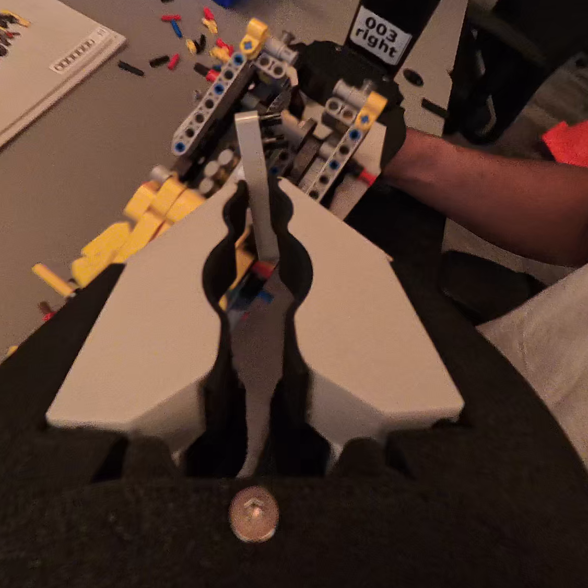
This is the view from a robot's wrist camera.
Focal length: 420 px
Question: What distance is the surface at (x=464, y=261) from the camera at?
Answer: Around 49.6 cm

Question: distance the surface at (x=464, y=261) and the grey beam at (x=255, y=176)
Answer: Around 41.2 cm

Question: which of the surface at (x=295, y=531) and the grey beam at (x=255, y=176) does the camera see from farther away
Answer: The grey beam at (x=255, y=176)

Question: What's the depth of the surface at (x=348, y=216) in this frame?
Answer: Around 39.8 cm

